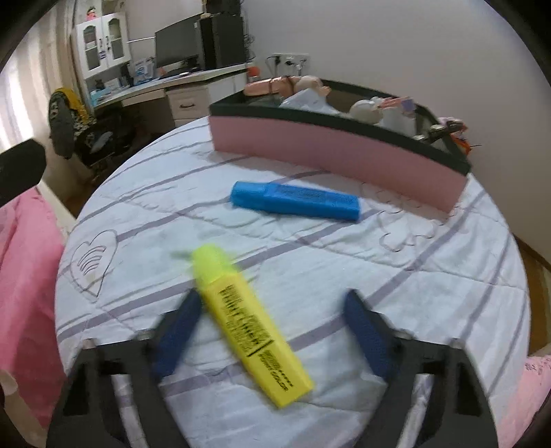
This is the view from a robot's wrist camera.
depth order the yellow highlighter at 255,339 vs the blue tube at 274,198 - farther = blue tube
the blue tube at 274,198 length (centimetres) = 10
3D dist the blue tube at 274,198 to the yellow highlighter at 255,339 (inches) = 4
